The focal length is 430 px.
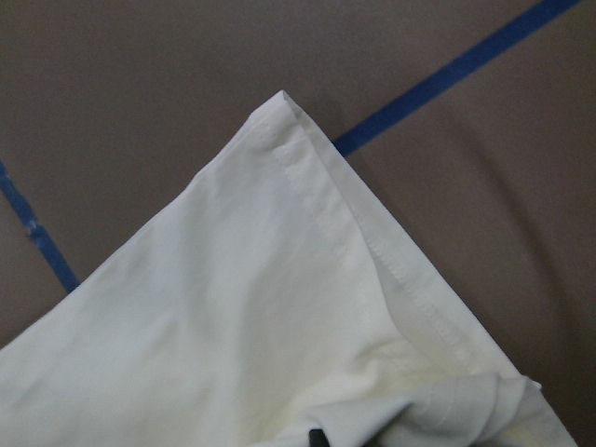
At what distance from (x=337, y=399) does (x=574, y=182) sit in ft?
0.49

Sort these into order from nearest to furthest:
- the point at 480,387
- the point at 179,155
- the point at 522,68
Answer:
1. the point at 480,387
2. the point at 522,68
3. the point at 179,155

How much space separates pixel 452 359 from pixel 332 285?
6.6 cm

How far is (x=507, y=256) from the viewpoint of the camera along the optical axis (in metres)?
0.20

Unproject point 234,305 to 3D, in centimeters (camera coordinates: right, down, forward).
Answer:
(-3.3, 4.3, 22.0)

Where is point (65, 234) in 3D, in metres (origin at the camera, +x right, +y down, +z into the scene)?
(-0.128, 0.007, 0.237)

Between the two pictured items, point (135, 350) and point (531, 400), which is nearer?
point (531, 400)

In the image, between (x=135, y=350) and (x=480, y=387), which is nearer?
(x=480, y=387)

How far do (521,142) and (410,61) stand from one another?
63mm

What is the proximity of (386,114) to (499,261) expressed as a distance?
0.09 m

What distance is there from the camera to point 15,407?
24.6 centimetres

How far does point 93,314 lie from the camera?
0.23m

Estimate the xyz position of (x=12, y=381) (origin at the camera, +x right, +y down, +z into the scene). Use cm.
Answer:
(-16.4, 9.1, 24.5)

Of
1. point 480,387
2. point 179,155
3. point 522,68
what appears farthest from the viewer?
point 179,155

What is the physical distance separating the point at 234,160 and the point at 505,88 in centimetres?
13.1

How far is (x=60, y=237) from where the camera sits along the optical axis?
0.24m

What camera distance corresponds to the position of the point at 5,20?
23.4 centimetres

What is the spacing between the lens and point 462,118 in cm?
20.1

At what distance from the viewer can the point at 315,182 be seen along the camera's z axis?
0.684ft

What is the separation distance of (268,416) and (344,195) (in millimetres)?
120

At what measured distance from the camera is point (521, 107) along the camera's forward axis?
0.20 metres

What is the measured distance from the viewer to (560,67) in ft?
0.63

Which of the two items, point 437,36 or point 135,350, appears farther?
point 135,350
